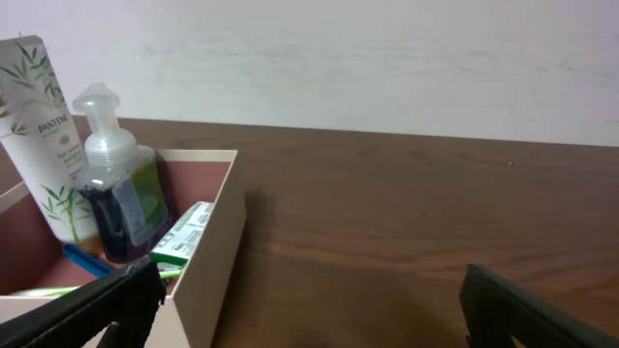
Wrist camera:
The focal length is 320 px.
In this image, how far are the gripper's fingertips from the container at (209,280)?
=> About 0.17 m.
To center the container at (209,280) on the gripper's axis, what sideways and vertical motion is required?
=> Left: 0.08 m; down: 0.10 m.
